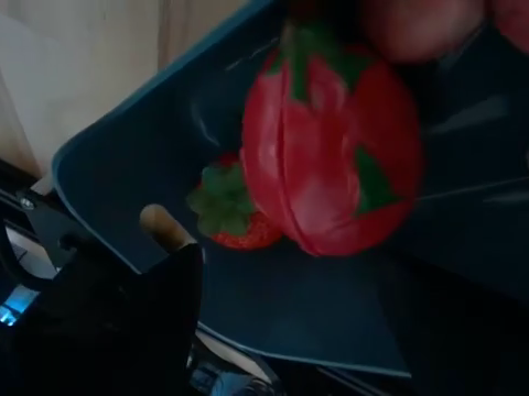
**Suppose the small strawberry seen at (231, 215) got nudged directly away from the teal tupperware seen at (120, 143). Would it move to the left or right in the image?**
right

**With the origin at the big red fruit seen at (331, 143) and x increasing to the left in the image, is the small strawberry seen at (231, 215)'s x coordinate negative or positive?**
positive

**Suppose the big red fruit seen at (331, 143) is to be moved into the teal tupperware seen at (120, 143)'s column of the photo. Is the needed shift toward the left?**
yes

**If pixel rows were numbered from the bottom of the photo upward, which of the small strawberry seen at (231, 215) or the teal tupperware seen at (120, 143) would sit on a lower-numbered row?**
the small strawberry

